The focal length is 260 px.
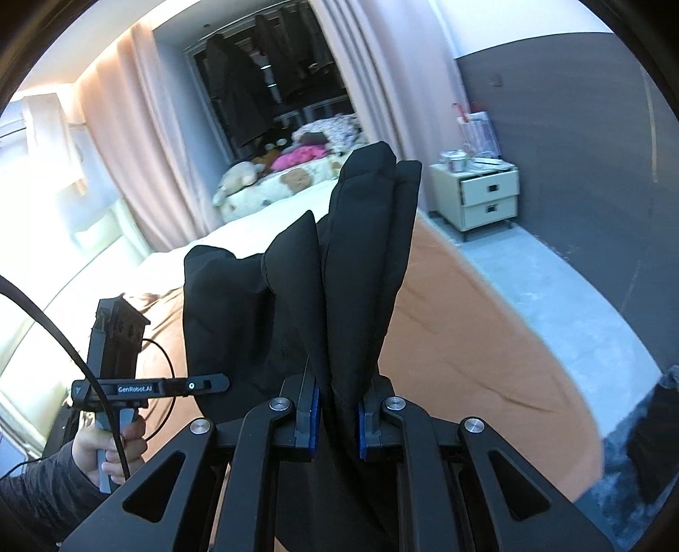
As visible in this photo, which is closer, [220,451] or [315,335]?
[220,451]

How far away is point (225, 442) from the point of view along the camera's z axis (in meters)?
0.06

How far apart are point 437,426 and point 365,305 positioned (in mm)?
49

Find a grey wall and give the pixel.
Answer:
(573, 149)

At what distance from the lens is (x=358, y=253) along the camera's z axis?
9.9cm

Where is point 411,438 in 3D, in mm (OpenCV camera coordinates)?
(21, 42, 62)

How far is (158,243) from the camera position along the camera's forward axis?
160.4 centimetres

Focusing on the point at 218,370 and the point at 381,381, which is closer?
the point at 381,381

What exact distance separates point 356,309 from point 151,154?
6.070 ft

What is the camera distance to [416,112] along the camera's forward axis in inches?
51.86

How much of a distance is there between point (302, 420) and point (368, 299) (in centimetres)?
4.7

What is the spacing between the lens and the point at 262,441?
5.9 centimetres

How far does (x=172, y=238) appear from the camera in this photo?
1.60m

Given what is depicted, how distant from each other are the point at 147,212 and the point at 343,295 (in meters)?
1.96

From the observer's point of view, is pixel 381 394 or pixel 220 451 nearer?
pixel 220 451

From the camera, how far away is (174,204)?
1.47 metres

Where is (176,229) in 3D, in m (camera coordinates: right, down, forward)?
(-1.089, -0.370, 1.577)

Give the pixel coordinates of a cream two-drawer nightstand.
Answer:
[484, 195]

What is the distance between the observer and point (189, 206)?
1.50 m
